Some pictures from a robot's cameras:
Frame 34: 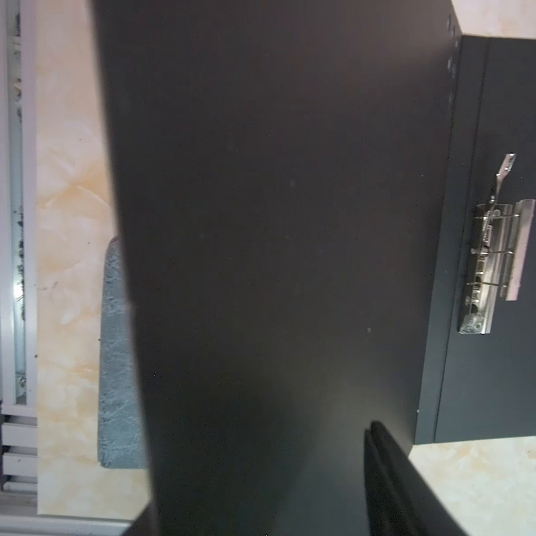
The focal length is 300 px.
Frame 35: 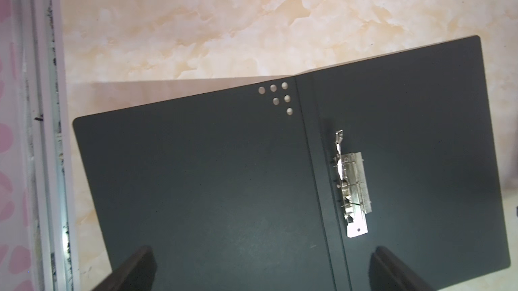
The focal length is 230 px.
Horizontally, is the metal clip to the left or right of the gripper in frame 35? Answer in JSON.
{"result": "right"}
